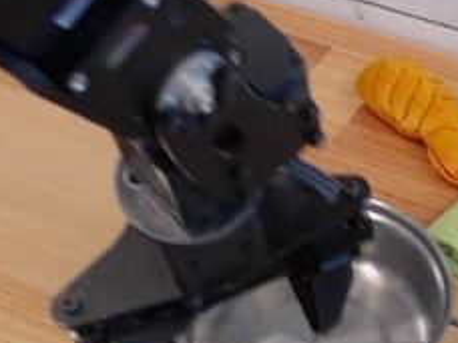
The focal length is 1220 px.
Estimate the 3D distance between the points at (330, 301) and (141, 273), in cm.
6.8
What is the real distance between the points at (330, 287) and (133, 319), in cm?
6.4
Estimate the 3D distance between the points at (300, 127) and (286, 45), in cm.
2.1
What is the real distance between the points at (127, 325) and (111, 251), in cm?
2.4
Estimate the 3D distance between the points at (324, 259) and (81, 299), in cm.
7.5
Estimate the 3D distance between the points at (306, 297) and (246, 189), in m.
0.117
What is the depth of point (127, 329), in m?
0.373
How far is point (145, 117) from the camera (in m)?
0.259
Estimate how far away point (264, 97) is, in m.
0.290
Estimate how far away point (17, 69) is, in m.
0.227
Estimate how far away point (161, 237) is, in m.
0.321
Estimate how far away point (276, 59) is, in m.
0.305
